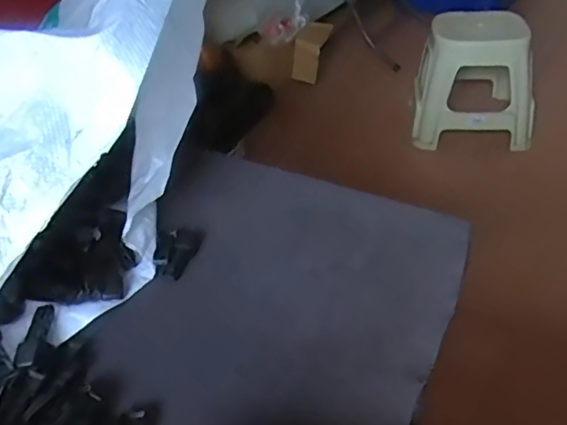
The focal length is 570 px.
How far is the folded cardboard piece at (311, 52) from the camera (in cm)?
189.7
